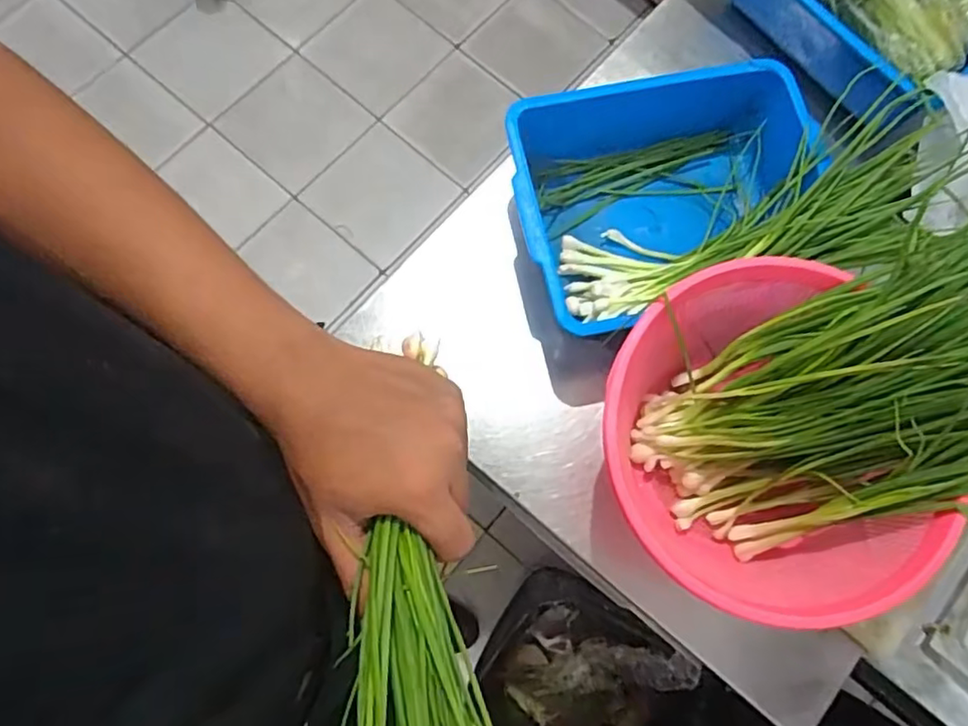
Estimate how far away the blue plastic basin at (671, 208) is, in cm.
63.8
